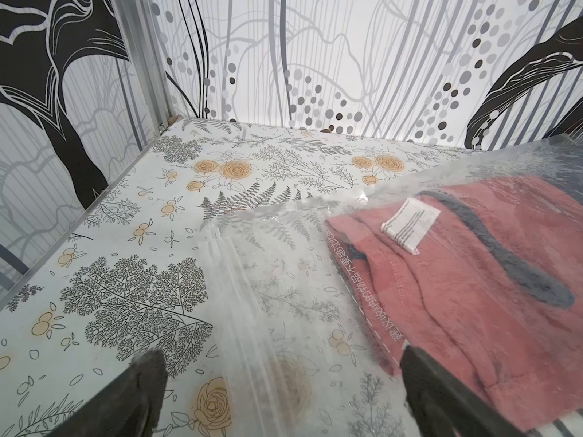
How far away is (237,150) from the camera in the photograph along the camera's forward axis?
0.34 meters

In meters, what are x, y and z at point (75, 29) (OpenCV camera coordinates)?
(-0.236, -0.193, 0.256)

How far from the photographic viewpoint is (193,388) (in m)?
0.15

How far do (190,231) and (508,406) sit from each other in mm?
266

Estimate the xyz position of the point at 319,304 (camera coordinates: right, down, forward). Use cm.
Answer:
(2.2, 6.5, 20.1)

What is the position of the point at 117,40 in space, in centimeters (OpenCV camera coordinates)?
(-23.1, -22.1, 31.5)

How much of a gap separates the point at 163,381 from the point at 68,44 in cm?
34.1

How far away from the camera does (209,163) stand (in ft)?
1.03

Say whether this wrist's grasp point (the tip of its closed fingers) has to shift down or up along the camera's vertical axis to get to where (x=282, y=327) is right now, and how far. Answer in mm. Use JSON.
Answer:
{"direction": "down", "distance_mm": 26}

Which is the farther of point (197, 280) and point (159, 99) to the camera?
point (159, 99)

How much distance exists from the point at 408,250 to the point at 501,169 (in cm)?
27.0

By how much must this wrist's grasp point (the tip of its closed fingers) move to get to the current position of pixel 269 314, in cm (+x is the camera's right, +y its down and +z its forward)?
(-1.3, 1.9, 9.5)

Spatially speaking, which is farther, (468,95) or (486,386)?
(468,95)

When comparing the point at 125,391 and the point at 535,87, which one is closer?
the point at 125,391

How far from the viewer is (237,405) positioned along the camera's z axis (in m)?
0.15

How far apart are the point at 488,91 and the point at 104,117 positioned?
530 millimetres

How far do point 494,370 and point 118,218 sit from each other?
0.34m

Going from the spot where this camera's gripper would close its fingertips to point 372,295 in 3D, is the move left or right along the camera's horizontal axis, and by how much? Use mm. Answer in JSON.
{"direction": "right", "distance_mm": 71}

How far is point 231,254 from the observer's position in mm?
222

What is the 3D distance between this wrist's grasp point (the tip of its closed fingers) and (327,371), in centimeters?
9.2

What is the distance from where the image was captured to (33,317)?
0.549 feet

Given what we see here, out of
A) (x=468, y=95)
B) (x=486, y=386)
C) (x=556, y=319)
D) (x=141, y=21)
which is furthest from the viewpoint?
(x=468, y=95)

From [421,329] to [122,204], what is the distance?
0.30 m

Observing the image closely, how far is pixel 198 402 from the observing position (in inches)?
5.77

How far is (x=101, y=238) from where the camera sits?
0.736ft

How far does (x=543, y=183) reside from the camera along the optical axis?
353 millimetres

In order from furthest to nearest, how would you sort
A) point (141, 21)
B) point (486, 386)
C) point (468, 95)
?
point (468, 95) → point (141, 21) → point (486, 386)
